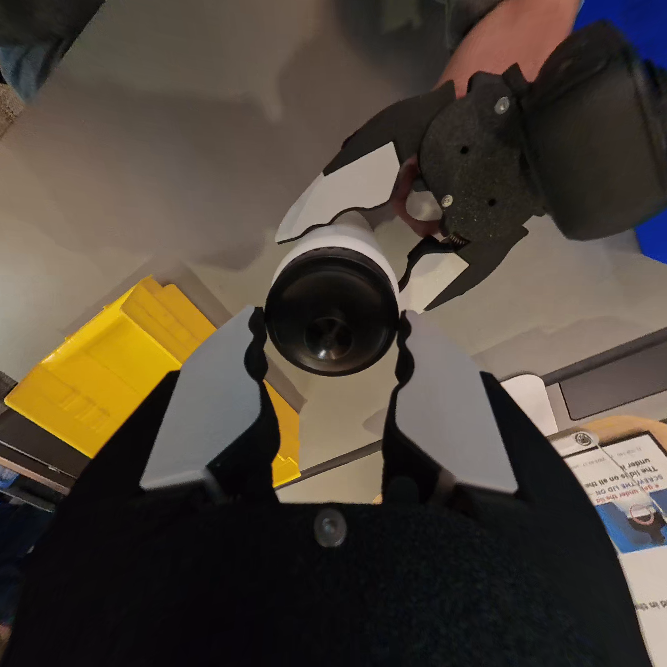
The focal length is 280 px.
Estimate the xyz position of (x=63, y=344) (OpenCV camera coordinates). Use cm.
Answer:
(-32.2, 1.3, 33.4)

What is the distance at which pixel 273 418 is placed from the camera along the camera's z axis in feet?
0.257

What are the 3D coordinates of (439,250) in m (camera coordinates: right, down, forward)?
(0.065, -0.051, 0.172)

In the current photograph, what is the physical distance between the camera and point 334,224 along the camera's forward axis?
0.177m

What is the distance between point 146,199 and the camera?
0.301 meters

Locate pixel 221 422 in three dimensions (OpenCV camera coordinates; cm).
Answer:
(-2.9, 2.3, 7.2)

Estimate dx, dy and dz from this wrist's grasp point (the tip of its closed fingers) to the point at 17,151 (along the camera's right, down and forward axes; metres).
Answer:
(-0.317, -0.173, 0.139)

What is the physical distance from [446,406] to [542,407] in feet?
1.498

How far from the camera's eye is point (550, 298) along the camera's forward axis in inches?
13.50

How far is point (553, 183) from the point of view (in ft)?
0.256

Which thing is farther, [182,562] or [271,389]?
[271,389]

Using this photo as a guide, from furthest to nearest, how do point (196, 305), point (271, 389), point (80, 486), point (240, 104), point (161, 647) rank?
point (271, 389) → point (196, 305) → point (240, 104) → point (80, 486) → point (161, 647)

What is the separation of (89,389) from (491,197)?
499 mm

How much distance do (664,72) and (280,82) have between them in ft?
0.878

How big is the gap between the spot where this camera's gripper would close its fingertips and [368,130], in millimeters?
96

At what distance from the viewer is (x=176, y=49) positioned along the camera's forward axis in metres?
0.241

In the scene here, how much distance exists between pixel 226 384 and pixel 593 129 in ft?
0.377

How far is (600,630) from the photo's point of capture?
0.042 m

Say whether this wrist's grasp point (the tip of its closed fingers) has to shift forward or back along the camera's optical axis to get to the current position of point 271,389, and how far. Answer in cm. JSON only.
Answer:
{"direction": "forward", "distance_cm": 27.1}

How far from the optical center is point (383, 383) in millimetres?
416

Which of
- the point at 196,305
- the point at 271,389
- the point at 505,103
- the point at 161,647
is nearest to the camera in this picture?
the point at 161,647

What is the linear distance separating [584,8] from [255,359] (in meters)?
0.342

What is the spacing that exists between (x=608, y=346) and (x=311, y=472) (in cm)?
49.9

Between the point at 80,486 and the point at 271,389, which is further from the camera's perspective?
the point at 271,389

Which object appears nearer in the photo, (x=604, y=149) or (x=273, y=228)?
(x=604, y=149)

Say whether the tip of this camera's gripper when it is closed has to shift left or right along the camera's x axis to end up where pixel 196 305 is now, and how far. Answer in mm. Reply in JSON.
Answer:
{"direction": "left", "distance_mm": 176}

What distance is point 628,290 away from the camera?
335 mm
